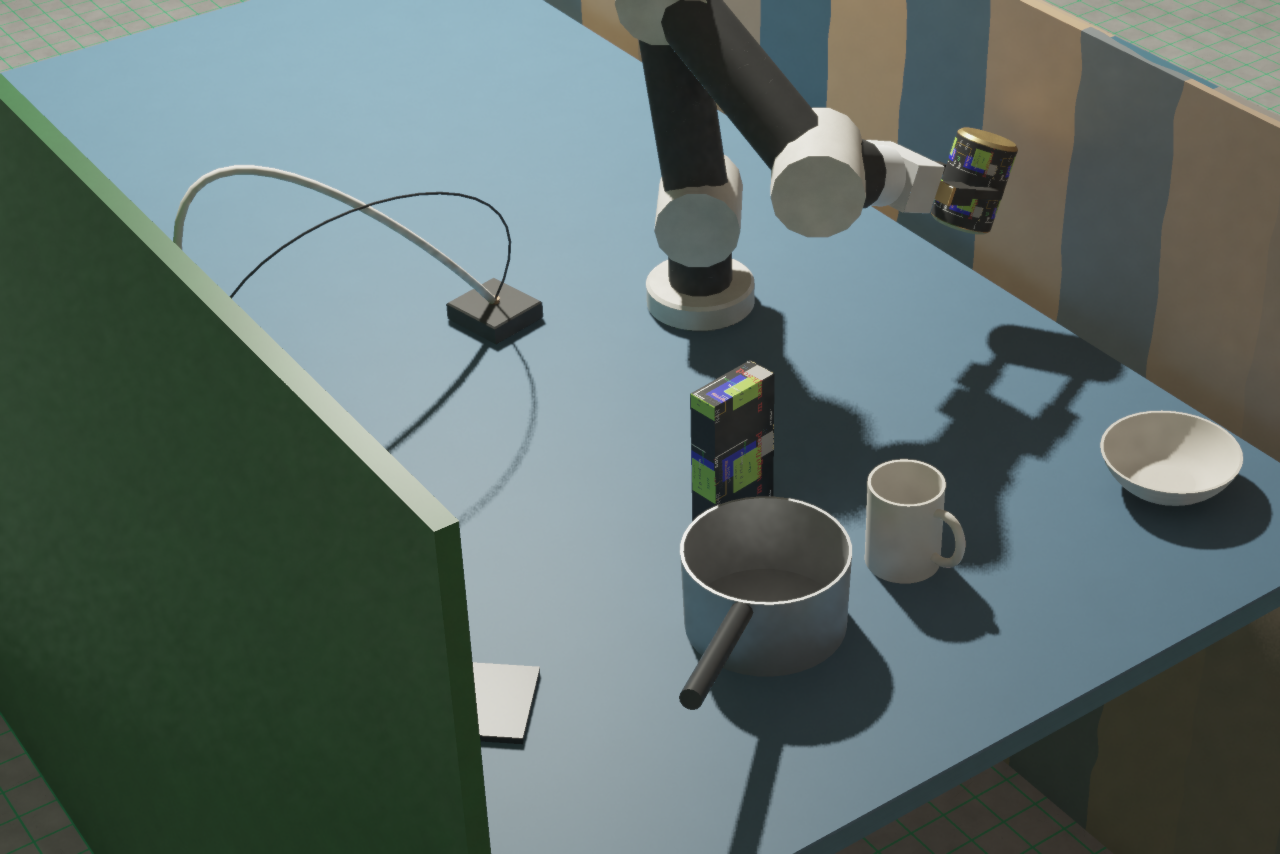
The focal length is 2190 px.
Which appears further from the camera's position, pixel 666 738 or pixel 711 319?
pixel 711 319

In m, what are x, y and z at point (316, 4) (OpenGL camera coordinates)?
(-0.511, 0.667, -3.453)

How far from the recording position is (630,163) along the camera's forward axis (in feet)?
9.859

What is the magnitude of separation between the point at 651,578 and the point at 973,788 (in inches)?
40.09

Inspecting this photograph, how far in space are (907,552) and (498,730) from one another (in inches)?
18.27

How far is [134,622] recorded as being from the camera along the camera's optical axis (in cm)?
234.8

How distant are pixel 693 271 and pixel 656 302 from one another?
62mm

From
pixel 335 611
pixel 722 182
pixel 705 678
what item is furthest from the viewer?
pixel 722 182

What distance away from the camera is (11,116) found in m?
2.037

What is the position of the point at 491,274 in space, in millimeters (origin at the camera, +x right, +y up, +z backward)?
(-189, 194, -2779)

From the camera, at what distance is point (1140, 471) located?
239.9 cm

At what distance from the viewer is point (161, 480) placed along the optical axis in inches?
80.65

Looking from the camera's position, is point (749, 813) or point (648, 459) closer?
point (749, 813)

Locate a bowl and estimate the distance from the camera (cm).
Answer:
[1171, 457], 241.4 cm

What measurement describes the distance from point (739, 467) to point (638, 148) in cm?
87.5

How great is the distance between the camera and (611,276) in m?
2.767

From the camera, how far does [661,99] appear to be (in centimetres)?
251.2

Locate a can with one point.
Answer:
[976,169]

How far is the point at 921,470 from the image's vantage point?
89.18 inches
